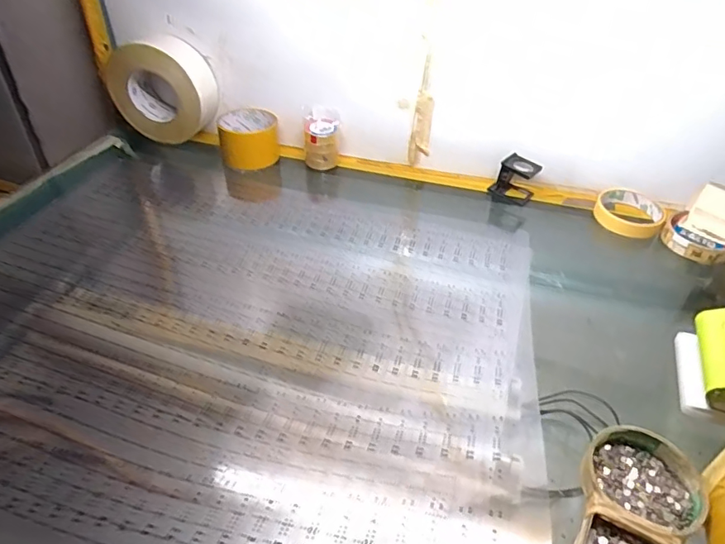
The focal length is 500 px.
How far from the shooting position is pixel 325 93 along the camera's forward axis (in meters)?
0.916

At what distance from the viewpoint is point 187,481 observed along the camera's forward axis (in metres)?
0.365

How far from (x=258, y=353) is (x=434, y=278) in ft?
0.693

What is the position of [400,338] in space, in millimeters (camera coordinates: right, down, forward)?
(37, 65, 491)

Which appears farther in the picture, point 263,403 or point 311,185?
point 311,185

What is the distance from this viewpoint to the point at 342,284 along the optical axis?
0.548 m

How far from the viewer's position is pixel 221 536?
318 mm

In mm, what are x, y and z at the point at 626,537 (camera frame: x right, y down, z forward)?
(186, 187, 351)

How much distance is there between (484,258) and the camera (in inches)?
23.50

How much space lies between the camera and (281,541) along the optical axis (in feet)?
1.009

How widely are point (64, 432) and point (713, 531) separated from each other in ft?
1.633

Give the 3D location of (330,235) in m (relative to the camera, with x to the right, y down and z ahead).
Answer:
(-0.039, -0.045, 0.613)

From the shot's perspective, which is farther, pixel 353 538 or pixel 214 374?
pixel 214 374

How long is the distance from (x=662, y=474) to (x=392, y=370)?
0.752 feet

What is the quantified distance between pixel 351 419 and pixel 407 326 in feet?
0.421

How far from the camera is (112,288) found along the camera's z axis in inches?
22.58

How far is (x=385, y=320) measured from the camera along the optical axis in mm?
511

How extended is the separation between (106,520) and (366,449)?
0.598 feet

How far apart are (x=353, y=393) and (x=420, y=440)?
0.270 feet

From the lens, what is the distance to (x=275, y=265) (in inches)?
22.60

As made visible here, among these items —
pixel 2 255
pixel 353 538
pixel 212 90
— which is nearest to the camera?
pixel 353 538

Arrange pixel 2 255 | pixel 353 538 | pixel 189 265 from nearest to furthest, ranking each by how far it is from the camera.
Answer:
pixel 353 538
pixel 189 265
pixel 2 255

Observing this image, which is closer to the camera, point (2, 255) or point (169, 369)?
point (169, 369)
